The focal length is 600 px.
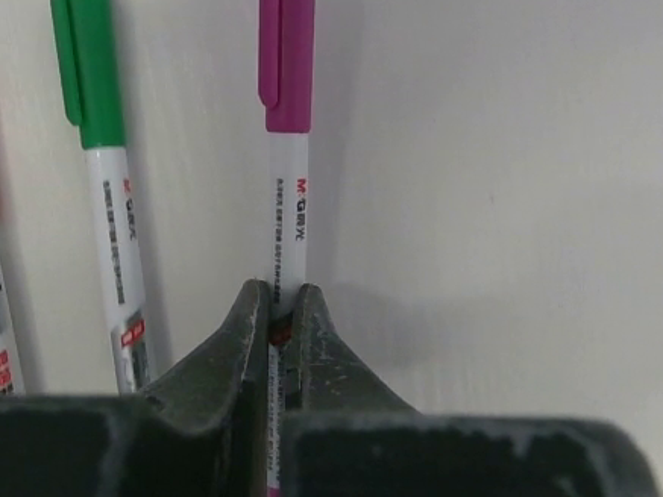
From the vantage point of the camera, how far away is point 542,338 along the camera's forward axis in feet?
0.57

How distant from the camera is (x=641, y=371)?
7.08 inches

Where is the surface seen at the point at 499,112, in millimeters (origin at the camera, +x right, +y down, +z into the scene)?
(47, -38, 166)

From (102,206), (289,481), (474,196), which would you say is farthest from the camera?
(474,196)

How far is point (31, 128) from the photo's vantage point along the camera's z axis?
0.482 feet

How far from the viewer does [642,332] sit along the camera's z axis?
0.586ft

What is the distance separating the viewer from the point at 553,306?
174 millimetres

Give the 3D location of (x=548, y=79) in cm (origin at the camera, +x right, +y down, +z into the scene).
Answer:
(6.1, -4.8, 16.7)

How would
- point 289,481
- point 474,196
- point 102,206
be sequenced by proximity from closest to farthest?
point 289,481
point 102,206
point 474,196

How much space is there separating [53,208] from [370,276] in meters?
0.09

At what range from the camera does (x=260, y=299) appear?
4.99 inches

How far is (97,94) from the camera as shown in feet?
0.46

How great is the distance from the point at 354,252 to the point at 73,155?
3.06 inches

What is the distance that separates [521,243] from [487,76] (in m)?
0.05

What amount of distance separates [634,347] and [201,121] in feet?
0.46

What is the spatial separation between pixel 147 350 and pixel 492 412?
101 mm

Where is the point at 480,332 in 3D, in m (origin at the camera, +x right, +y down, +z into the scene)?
(0.042, 0.024, 0.171)

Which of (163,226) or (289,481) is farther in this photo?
(163,226)

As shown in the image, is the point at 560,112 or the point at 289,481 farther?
the point at 560,112

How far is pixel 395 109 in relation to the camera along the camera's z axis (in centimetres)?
16.1

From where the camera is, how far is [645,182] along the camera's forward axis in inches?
6.88

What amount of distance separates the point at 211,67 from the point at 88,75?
0.03 metres
